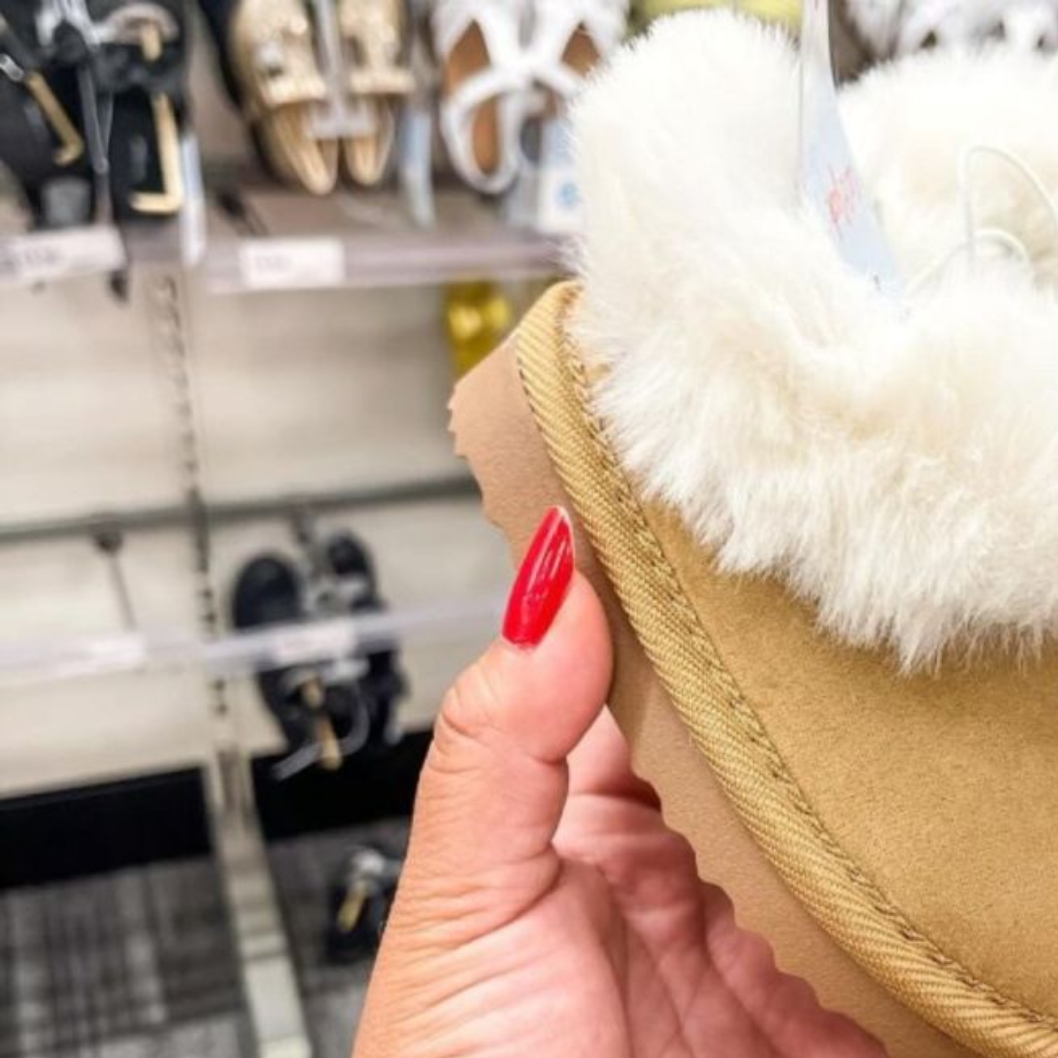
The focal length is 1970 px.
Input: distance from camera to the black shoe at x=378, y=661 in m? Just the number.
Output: 1.33
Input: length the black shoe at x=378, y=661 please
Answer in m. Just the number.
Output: 0.15
